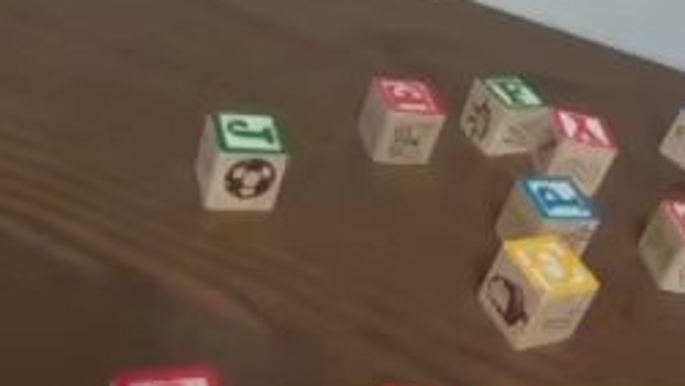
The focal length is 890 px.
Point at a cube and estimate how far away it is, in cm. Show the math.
Pixel: (538, 288)
Endpoints: (499, 255), (575, 331)
Apparent span = sqrt((575 - 499)^2 + (331 - 255)^2) = 107 px
Physical span ≈ 4.3 cm
Depth = focal length * physical span / apparent span = 890 * 4.3 / 107 = 35.8 cm
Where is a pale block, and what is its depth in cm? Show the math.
Pixel: (404, 108)
Endpoints: (360, 120), (445, 120)
Apparent span = 445 - 360 = 85 px
Physical span ≈ 4.1 cm
Depth = focal length * physical span / apparent span = 890 * 4.1 / 85 = 42.9 cm
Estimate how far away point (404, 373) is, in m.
0.321
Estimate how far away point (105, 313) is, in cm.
30.8
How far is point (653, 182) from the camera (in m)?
0.483
